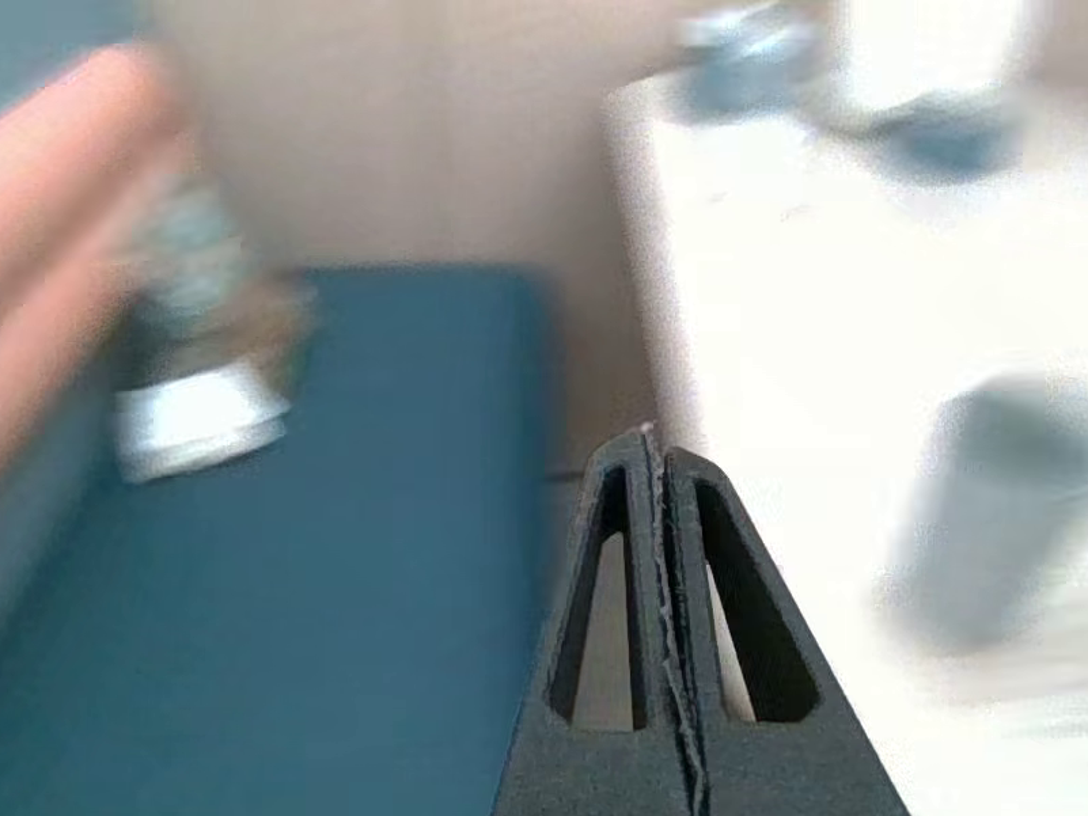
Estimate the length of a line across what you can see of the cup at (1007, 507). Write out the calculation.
Actual span ≈ 7.0 cm
Opposite edges: (928, 449), (1062, 547)
Apparent span = √((1062 − 928)² + (547 − 449)²) = 166 px
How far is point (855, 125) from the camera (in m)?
1.00
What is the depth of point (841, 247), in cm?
76.1
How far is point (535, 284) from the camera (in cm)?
122.1
